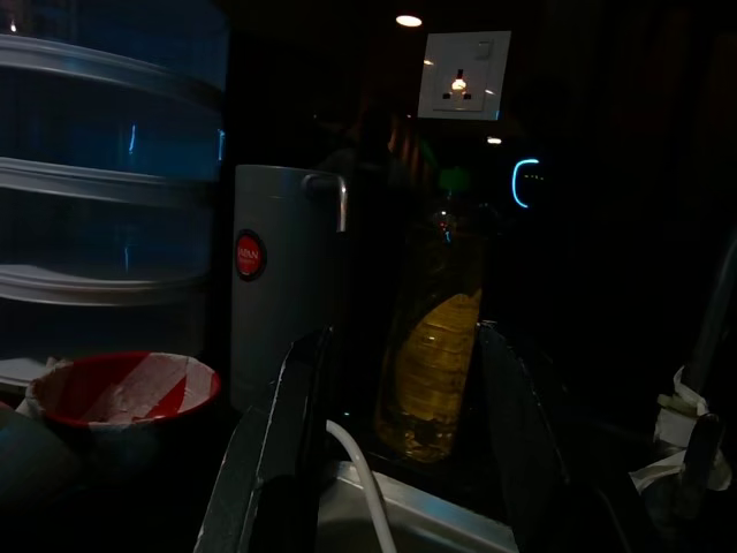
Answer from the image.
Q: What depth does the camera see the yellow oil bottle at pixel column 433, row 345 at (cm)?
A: 43.6 centimetres
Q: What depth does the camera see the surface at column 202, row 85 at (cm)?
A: 48.0 centimetres
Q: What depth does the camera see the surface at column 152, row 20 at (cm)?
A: 49.7 centimetres
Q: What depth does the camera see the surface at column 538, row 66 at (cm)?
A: 43.3 centimetres
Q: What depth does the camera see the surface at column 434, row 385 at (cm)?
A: 43.5 centimetres
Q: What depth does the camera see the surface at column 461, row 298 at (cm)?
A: 42.1 centimetres
